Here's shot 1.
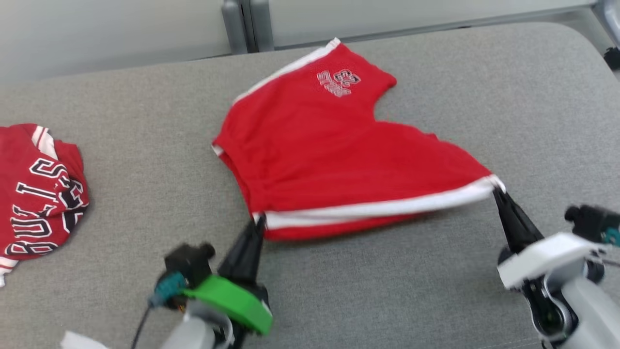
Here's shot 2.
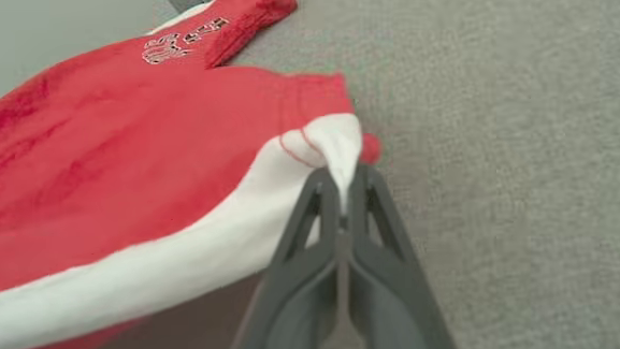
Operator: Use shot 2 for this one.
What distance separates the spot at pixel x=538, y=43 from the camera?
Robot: Approx. 206 mm
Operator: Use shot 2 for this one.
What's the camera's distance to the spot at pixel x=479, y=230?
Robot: Approx. 169 mm
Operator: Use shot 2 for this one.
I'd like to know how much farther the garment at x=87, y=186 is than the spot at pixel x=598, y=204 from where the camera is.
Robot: Approx. 106 mm
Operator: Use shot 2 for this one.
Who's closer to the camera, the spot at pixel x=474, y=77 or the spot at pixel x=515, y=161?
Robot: The spot at pixel x=515, y=161
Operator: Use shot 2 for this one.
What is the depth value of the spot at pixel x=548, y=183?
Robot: Approx. 167 mm
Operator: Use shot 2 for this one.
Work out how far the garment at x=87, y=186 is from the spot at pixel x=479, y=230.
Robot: Approx. 187 mm
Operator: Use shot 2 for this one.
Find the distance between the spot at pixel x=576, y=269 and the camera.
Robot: Approx. 148 mm
